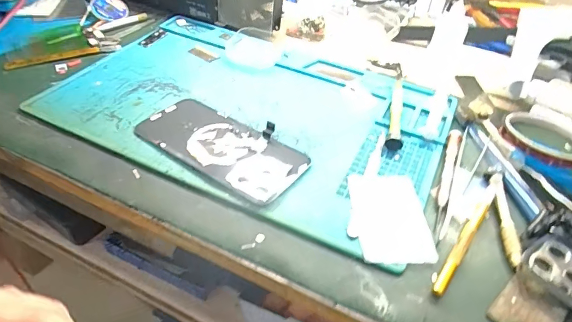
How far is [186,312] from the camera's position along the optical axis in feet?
1.354

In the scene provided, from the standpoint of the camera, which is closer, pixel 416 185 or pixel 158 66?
pixel 416 185

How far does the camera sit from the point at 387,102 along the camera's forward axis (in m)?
0.431

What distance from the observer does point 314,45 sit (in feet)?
1.727

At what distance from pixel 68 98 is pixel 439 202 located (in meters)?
0.362

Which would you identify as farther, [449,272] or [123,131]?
[123,131]

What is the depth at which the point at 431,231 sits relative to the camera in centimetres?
32.0

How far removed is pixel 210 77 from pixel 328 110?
137mm

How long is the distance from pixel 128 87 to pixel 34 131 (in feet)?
0.320

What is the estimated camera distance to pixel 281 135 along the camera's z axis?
379mm

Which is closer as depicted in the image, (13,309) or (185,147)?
(13,309)

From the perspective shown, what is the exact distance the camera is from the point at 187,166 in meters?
0.347

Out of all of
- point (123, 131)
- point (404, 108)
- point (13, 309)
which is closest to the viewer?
point (13, 309)

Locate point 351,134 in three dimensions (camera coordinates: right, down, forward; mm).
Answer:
(63, -25, 391)

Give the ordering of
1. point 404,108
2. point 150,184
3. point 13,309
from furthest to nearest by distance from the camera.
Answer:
point 404,108
point 150,184
point 13,309

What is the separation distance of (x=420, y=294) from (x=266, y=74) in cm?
29.1

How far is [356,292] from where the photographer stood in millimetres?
274

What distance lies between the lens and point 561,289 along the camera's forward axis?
0.272 metres

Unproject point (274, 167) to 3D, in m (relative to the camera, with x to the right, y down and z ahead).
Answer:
(-0.010, 0.006, 0.352)

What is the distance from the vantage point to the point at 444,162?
366mm

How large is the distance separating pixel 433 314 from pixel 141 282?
0.293 m

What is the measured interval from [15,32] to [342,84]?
1.265 feet

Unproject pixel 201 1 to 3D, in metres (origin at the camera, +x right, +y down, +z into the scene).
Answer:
(-0.107, -0.202, 0.516)
